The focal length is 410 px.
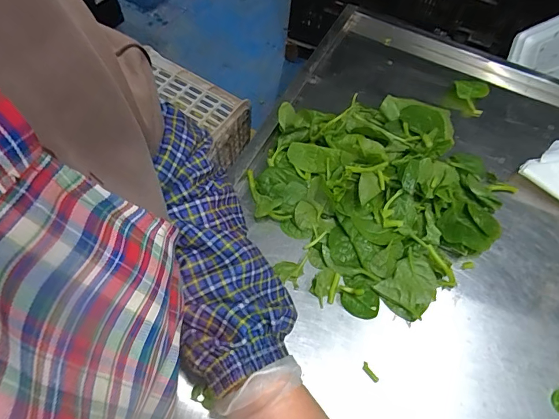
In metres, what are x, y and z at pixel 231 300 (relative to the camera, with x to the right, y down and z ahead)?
(-0.036, 0.070, 0.312)

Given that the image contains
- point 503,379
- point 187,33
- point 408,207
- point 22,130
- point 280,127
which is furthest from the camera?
point 187,33

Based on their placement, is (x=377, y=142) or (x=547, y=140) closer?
(x=377, y=142)

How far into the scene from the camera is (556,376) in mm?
459

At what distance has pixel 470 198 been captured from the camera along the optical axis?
561 millimetres

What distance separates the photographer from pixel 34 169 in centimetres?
16.4

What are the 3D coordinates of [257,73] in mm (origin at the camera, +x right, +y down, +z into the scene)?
(-100, -626, 1874)

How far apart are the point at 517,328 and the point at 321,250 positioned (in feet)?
0.81

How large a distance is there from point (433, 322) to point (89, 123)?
0.43m

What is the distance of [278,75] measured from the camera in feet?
5.99

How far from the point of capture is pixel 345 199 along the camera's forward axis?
52.6 centimetres

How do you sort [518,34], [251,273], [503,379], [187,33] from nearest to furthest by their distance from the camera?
[251,273] < [503,379] < [518,34] < [187,33]

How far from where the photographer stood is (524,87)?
0.70m

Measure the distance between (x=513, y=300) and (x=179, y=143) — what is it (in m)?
0.44

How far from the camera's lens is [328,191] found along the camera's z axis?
532mm

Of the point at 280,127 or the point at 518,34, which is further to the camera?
the point at 518,34

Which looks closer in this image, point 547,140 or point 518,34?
point 547,140

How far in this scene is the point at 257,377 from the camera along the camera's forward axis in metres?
0.29

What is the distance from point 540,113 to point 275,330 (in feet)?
1.98

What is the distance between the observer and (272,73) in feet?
6.05

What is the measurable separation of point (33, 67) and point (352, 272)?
0.40 metres

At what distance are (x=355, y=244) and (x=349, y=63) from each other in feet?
1.33

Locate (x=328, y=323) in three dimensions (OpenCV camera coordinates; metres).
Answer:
(0.056, 0.131, 0.470)
